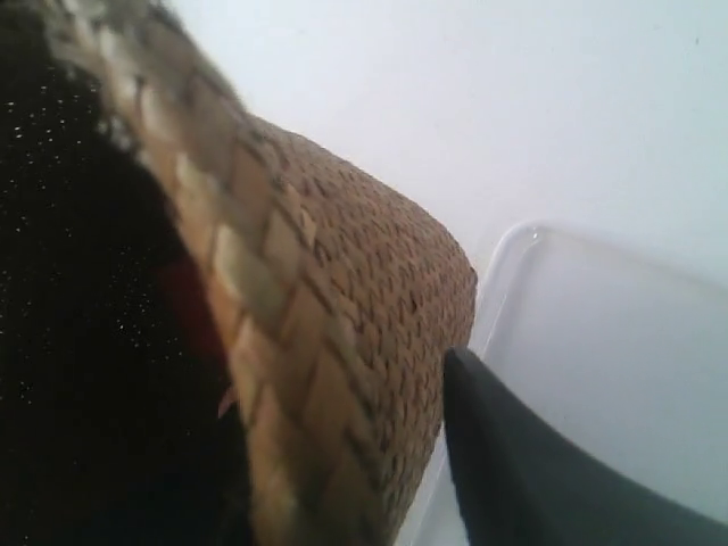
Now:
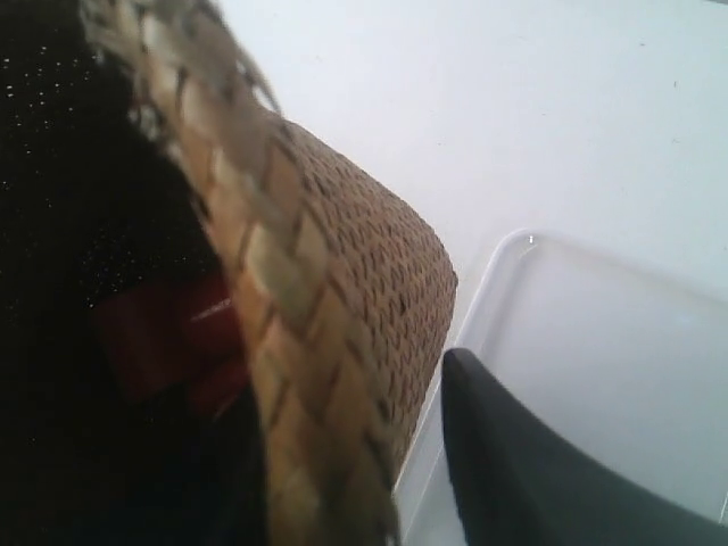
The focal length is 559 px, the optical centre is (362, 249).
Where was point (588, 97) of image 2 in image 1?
[600, 66]
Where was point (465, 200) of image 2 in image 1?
[467, 189]
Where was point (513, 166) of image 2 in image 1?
[518, 149]
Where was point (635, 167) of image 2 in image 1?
[650, 145]
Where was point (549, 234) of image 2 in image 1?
[557, 224]
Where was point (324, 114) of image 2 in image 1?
[315, 98]
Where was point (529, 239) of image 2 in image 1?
[533, 233]
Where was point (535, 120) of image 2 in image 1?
[541, 95]
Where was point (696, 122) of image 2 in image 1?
[719, 90]
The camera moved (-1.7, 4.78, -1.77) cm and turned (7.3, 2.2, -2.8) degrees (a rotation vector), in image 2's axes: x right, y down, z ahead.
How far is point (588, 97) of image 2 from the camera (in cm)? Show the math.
In image 1: (600, 66)
Lens distortion: small
With the camera's turn undone = (600, 66) rotated by (-7.3, -2.2, 2.8) degrees = (575, 155)
Shift in y = 155 − 97 = 58 px
Pixels from centre = 155 − 249 = -94 px
Depth = (focal length × move down − pixels from centre × move ahead) ÷ shift = (559 × 4.78 − (-94) × (-1.77)) ÷ 58 = (2672.02 − 166.38) ÷ 58 = 2505.64 ÷ 58 = 43.2 cm
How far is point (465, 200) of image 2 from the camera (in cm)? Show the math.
In image 1: (467, 189)
Lens distortion: small
With the camera's turn undone = (467, 189) rotated by (-7.3, -2.2, 2.8) degrees = (445, 265)
Shift in y = 265 − 200 = 65 px
Pixels from centre = 265 − 249 = 16 px
Depth = (focal length × move down − pixels from centre × move ahead) ÷ shift = (559 × 4.78 − 16 × (-1.77)) ÷ 65 = (2672.02 − (-28.32)) ÷ 65 = 2700.34 ÷ 65 = 41.5 cm
